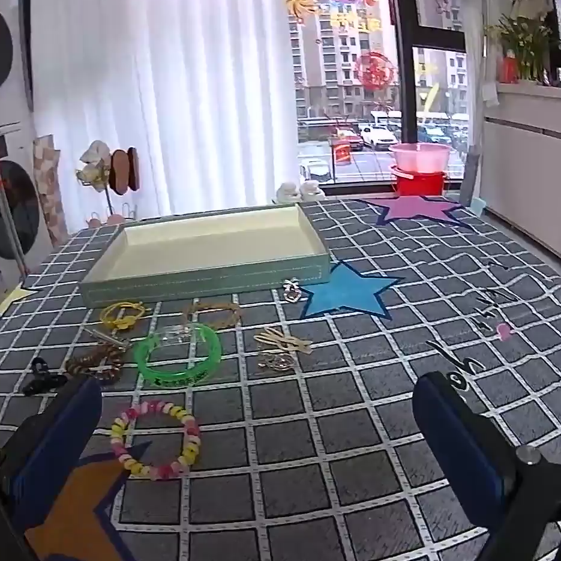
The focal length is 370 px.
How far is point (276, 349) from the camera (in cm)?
31.5
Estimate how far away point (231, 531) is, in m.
0.166
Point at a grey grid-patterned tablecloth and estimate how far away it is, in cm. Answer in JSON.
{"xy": [326, 461], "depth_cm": 20.4}
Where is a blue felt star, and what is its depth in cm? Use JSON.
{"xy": [342, 290], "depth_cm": 39.2}
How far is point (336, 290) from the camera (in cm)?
39.4
